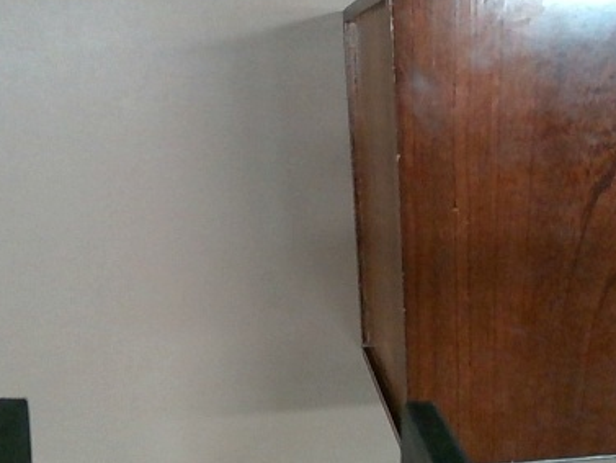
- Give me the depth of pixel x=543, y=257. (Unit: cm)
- around 44.4 centimetres
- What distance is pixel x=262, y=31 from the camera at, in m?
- around 0.597 metres
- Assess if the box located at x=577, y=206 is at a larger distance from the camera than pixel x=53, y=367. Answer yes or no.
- no
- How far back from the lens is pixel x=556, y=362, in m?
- around 0.464 metres
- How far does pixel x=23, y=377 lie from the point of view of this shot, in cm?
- around 66.2 centimetres
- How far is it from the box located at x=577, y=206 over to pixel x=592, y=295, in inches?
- around 2.5 inches
